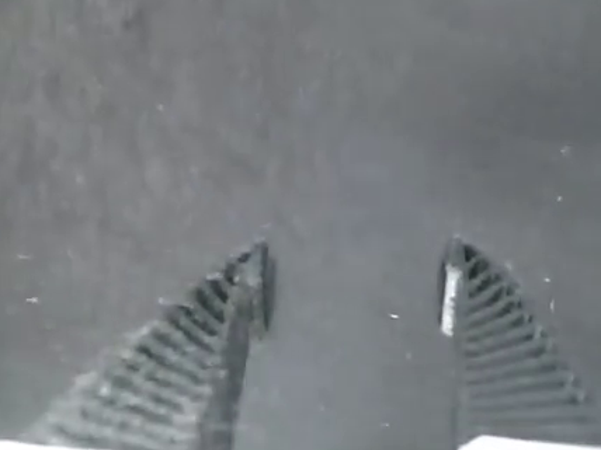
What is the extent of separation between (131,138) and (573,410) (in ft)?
0.446

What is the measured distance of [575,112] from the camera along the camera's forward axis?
0.176m

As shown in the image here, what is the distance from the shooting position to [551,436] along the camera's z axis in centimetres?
8.5

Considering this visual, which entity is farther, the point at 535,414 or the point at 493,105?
the point at 493,105

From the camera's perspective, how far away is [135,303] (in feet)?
0.630

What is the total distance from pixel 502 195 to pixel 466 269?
7.3 centimetres

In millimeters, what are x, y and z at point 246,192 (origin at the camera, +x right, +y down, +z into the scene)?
(-16, -9, 184)

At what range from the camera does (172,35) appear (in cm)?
17.5

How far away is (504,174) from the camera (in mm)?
180

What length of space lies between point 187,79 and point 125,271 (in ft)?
0.193

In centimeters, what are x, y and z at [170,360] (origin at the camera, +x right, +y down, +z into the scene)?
(-2.0, 2.1, 10.0)

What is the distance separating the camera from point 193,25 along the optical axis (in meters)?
0.174

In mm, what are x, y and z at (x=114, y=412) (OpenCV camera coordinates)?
(-25, 26, 91)

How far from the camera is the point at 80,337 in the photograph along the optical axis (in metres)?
0.195

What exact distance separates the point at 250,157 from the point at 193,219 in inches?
0.97

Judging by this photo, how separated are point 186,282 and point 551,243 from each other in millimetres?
107

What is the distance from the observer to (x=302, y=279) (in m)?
0.189

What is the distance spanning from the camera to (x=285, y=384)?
196 mm

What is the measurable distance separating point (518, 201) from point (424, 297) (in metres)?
0.039
